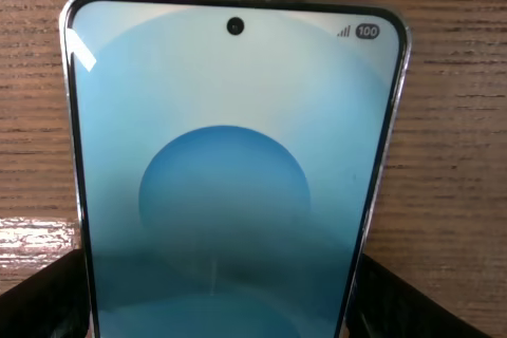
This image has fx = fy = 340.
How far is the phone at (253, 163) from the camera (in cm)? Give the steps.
Physical span ≈ 7.0 cm
Edges: (75, 163), (381, 163)
Apparent span = 381 - 75 = 306 px
Distance = focal length * physical span / apparent span = 340 * 7.0 / 306 = 7.8 cm
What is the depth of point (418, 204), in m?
0.094
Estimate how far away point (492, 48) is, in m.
0.081
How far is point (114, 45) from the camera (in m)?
0.069
